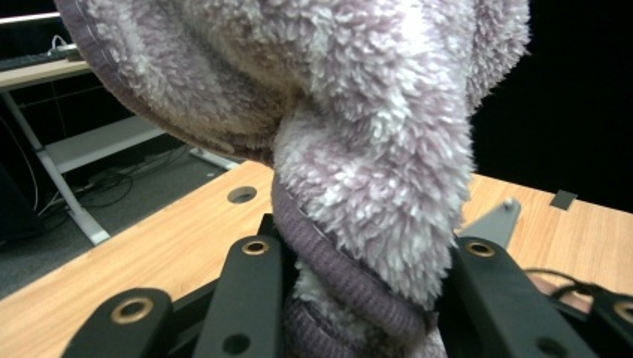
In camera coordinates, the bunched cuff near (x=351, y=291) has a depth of 2.6 inches.
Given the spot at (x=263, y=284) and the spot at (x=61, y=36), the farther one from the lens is the spot at (x=61, y=36).
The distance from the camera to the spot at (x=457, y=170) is 2.5 inches.
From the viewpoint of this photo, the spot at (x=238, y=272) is 2.6 inches away.
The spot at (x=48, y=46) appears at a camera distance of 54.8 inches.
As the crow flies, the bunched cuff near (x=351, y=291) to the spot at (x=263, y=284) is 0.7 inches.
